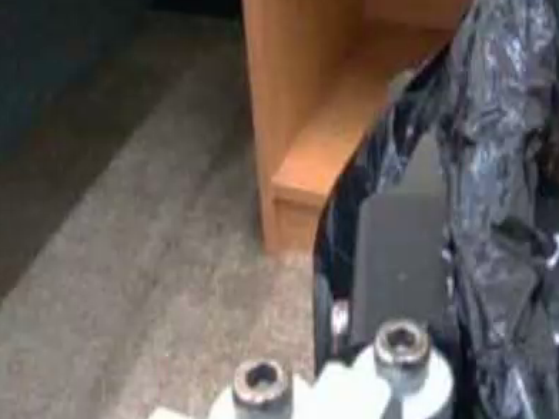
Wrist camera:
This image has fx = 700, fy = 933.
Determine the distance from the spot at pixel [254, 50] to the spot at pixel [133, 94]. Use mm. about 370 millimetres
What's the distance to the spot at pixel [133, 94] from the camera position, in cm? about 94.9 centimetres
